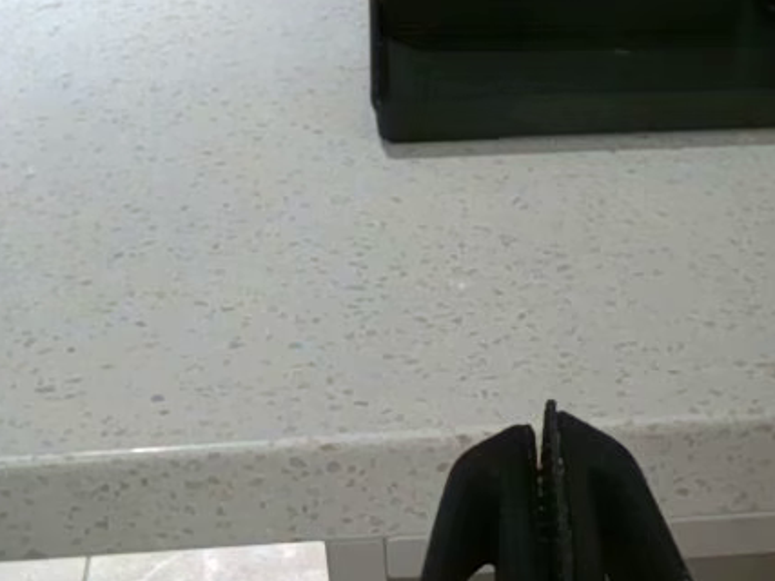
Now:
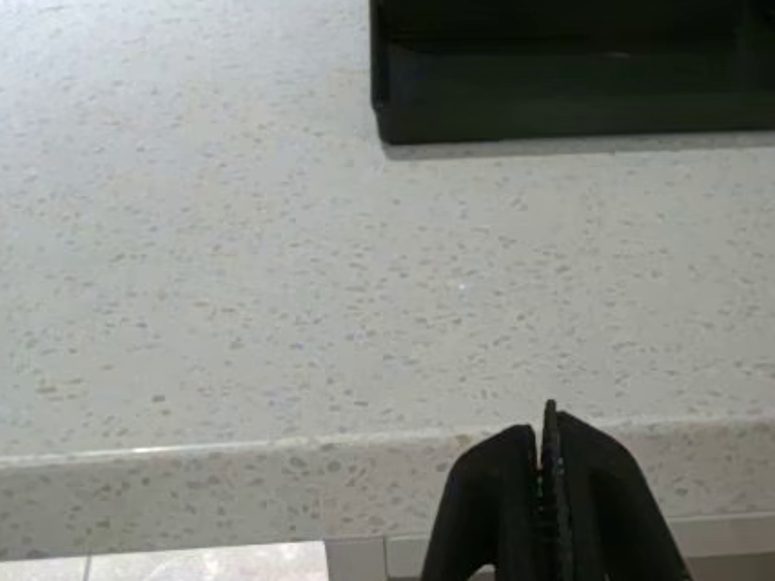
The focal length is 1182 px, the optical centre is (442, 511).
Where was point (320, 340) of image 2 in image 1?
[319, 339]
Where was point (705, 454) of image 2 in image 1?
[706, 454]
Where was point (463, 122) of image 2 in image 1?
[463, 120]
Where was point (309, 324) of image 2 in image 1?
[308, 323]
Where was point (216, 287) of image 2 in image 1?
[215, 286]
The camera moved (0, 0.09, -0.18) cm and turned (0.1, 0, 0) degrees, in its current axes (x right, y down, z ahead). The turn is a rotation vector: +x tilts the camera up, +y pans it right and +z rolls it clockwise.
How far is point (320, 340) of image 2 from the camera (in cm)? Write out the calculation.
In image 1: (319, 339)
Lens distortion: small
Without the rotation = (319, 339) rotated by (-0.1, 0, 0) degrees = (319, 341)
Disparity in x = 319 - 320 = -1 px, too small to triangulate
Depth by eye ≈ 36.7 cm
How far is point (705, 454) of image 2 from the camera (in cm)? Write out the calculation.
In image 1: (706, 454)
Lens distortion: small
Without the rotation = (706, 454) rotated by (-0.1, 0, 0) degrees = (706, 456)
Disparity in y = 456 - 454 = 2 px, too small to triangulate
Depth by eye ≈ 33.7 cm
